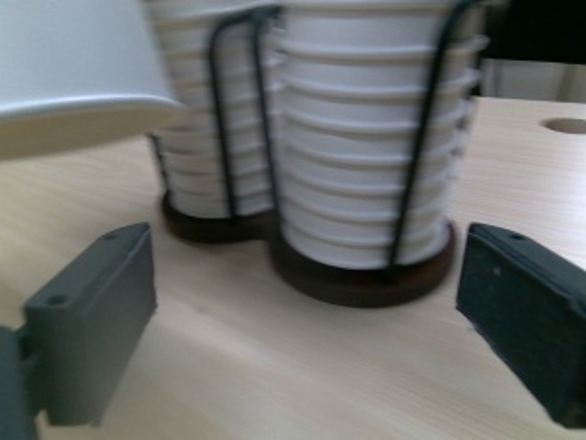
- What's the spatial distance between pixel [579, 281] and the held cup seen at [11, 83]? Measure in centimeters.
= 14.2
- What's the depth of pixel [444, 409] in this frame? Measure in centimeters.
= 14.9
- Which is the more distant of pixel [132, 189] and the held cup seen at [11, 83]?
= pixel [132, 189]
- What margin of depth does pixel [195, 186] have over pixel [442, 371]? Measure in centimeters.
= 7.8
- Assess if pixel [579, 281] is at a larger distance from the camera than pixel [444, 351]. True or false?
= False.
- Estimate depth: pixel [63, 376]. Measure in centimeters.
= 6.4
